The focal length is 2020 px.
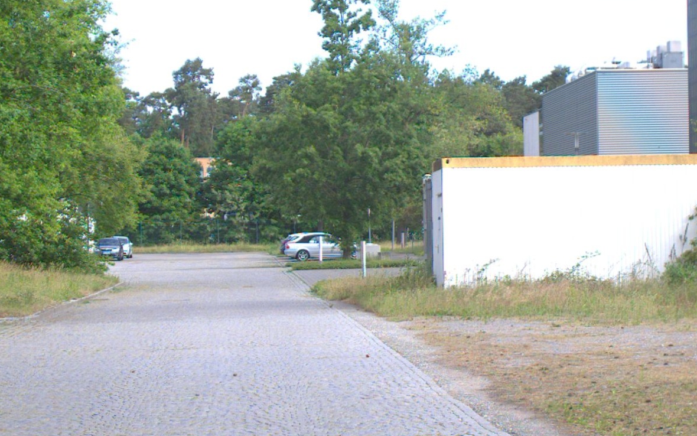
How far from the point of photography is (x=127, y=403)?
59.1 ft

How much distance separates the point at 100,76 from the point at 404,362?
1814cm

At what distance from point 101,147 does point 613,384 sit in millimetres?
45860

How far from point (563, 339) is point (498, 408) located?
958 centimetres

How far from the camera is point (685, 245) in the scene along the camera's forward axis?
3839 cm

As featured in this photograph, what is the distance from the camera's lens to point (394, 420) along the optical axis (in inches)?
624

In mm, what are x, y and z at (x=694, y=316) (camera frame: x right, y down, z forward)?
(5369, 1520, 31584)

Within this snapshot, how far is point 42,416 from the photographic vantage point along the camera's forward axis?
16952 mm

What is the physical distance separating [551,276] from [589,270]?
755mm

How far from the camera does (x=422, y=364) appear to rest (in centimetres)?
2234

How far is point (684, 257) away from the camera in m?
38.4

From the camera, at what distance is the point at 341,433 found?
1494 centimetres

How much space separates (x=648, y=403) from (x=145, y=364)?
7787 mm

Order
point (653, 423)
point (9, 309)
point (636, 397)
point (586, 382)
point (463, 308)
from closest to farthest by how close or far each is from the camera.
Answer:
point (653, 423), point (636, 397), point (586, 382), point (463, 308), point (9, 309)

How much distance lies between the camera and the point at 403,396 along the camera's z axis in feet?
60.8

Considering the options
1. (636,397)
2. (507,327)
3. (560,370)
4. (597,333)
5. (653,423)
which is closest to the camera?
(653,423)

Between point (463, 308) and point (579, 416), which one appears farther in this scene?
point (463, 308)

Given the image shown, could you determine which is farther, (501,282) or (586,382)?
(501,282)

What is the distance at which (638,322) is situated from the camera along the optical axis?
30.3m

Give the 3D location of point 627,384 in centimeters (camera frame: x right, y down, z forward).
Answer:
(262, 156, 1914)

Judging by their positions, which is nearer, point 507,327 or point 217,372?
point 217,372

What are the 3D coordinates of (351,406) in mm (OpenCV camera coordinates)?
(26, 1601, 17331)

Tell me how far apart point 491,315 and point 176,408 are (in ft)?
53.7
